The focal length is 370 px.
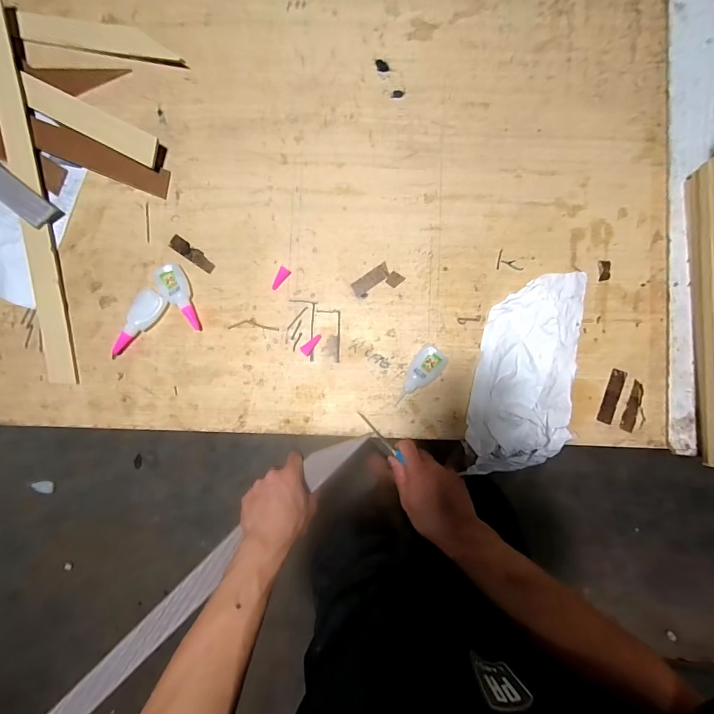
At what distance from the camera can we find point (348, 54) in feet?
1.780

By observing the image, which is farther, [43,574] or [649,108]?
[43,574]

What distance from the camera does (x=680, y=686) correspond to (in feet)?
0.924

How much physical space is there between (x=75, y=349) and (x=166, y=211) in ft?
0.783

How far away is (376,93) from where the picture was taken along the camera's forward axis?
541 millimetres

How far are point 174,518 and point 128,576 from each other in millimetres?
260

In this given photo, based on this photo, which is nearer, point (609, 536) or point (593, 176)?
point (593, 176)

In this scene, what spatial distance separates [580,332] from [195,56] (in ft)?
2.224

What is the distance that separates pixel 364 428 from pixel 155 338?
32.5cm

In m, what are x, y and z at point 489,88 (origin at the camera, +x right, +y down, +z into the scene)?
(0.189, -0.382, 0.532)

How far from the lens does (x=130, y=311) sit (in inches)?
20.58

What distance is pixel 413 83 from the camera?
53.7cm

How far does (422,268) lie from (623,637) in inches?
17.39

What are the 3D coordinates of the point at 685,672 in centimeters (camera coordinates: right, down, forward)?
(112.0, 107.7, 127.4)

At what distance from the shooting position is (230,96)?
54.1 cm

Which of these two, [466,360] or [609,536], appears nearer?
[466,360]

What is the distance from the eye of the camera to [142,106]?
548 mm

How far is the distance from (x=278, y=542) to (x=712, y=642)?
1.704 metres

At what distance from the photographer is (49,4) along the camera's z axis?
21.64 inches

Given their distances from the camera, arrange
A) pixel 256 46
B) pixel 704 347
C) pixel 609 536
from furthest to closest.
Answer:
pixel 609 536 > pixel 256 46 > pixel 704 347

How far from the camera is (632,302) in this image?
0.524 metres

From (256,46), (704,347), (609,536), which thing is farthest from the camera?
(609,536)

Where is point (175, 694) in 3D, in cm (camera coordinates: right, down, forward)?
(-15.3, 28.4, 31.5)
